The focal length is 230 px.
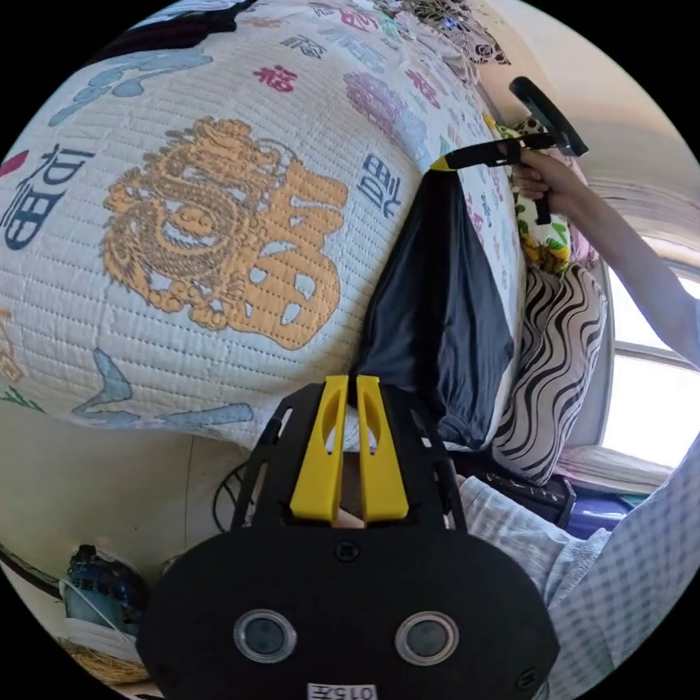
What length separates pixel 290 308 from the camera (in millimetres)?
154

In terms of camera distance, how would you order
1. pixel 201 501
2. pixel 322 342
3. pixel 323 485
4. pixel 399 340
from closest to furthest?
pixel 323 485
pixel 322 342
pixel 399 340
pixel 201 501

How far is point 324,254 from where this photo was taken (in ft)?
0.564

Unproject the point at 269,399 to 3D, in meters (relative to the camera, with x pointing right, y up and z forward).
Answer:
(-0.056, -0.033, 0.150)

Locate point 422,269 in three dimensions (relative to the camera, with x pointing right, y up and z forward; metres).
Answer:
(0.079, 0.090, 0.240)

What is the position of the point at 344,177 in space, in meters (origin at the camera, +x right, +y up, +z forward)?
(-0.006, 0.158, 0.178)

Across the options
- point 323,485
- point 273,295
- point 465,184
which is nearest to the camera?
point 323,485

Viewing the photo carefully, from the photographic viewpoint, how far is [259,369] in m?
0.141

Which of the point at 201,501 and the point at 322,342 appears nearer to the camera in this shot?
the point at 322,342

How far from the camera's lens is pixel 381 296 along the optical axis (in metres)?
0.210

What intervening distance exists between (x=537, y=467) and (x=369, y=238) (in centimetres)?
88.1

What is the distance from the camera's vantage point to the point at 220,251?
0.121 m

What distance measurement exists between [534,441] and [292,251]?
0.869 meters

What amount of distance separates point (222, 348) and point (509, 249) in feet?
2.675

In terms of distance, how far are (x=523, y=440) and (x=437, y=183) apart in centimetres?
78.3

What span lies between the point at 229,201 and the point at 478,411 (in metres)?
0.493

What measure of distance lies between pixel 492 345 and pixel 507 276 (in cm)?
30.4

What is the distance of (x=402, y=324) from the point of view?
0.749 ft

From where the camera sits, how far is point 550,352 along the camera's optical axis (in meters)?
0.650

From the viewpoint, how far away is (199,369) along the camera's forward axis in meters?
0.115

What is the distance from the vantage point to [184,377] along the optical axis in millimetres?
110

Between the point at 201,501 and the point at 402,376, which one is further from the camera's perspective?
the point at 201,501

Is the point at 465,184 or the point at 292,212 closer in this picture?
the point at 292,212
